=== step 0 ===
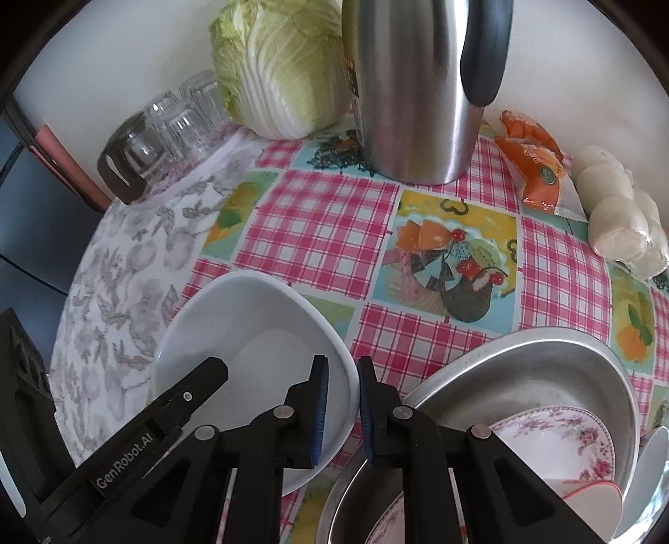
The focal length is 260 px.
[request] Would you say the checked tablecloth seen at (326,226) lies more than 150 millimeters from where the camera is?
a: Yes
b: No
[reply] a
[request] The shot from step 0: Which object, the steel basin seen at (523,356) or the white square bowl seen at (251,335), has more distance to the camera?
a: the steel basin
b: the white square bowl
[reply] b
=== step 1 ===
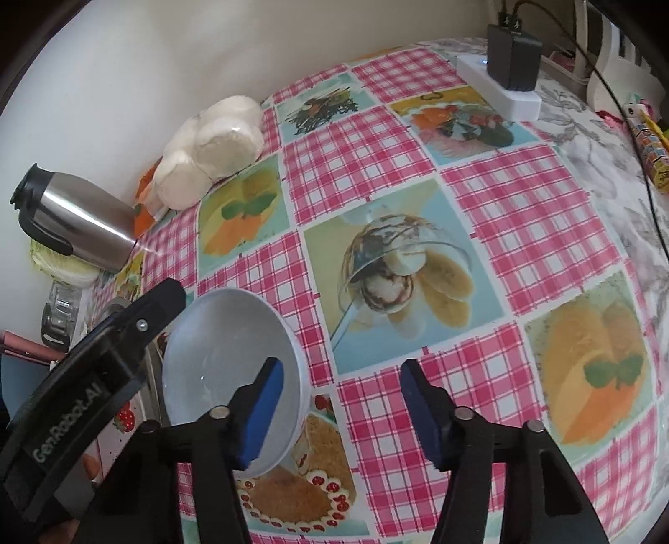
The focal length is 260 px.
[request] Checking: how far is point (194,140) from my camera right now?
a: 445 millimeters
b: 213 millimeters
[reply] b
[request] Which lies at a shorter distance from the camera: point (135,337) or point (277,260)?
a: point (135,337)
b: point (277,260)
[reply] a
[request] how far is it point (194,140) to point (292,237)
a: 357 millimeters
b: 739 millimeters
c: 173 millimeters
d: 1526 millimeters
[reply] c
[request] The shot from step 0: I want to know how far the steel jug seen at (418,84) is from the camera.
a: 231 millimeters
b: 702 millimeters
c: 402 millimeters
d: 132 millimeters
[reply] d
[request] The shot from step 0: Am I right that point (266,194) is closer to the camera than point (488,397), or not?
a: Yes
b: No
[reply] b
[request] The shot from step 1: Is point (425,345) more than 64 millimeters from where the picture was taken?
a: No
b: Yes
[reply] b
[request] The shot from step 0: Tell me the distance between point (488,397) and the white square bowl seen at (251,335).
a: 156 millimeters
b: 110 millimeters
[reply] a
